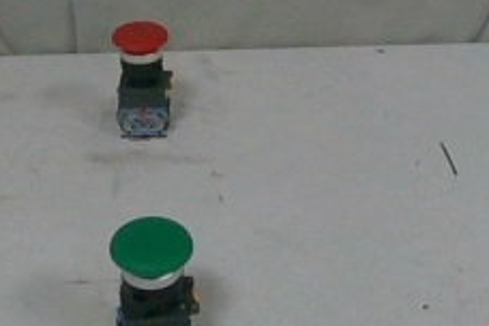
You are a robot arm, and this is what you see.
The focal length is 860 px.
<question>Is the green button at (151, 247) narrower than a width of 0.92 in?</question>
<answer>no</answer>
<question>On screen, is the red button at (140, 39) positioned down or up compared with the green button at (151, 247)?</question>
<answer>up</answer>
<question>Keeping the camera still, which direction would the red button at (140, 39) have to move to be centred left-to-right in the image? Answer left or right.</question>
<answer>right</answer>
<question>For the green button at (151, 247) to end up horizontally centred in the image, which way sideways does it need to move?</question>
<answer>right</answer>
